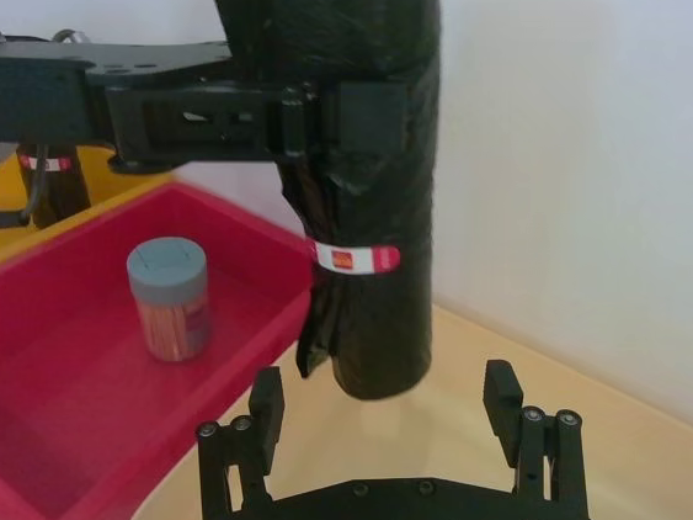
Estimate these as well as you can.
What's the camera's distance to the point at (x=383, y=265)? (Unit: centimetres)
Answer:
15.8 cm.
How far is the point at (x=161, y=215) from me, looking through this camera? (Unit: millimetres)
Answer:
402 mm.
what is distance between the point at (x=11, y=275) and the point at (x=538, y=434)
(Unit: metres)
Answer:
0.322 m.
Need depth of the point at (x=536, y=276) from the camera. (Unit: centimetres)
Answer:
29.8 cm.
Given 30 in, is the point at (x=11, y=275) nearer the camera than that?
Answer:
Yes.
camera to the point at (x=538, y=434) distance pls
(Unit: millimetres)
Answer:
140 mm.
